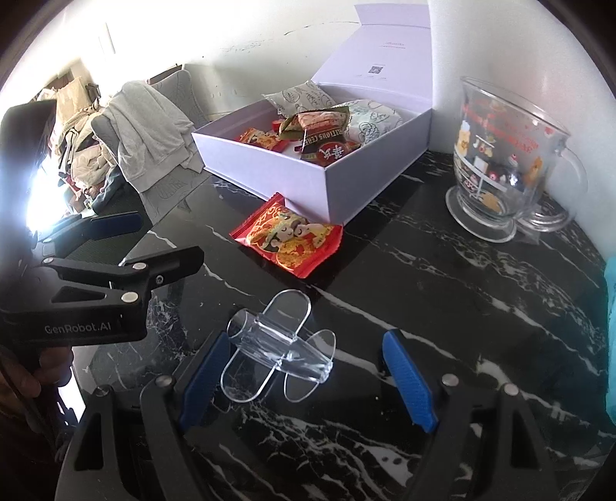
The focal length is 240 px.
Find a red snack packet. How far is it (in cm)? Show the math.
Position in the image: (296, 244)
Edges: (272, 261), (298, 215)
Size in the image = √((298 − 272)² + (261 − 215)²) = 53 px
True size ≈ 3.9 cm
Distance = focal length × true size ÷ size in the image = 240 × 3.9 ÷ 53 = 17.7 cm
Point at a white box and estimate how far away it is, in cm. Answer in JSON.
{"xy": [347, 194], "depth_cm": 16.5}
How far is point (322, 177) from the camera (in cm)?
14.1
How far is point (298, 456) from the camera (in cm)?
9.7
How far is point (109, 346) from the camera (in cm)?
14.9
